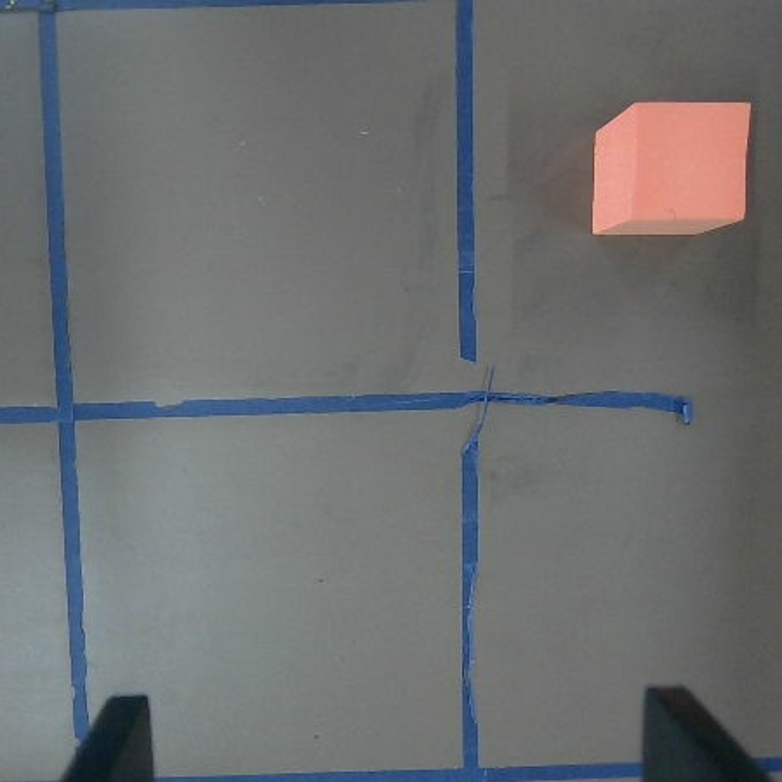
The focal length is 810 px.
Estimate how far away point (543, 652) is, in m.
0.500
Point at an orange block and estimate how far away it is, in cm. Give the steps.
Location: (669, 157)
Edge pixels: (595, 168), (744, 168)
Size in the image = 744 − 595 = 149 px
Physical size ≈ 7.8 cm
Distance = focal length × physical size ÷ size in the image = 810 × 7.8 ÷ 149 = 42.4 cm
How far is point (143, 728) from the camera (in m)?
0.140
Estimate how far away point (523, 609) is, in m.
0.497
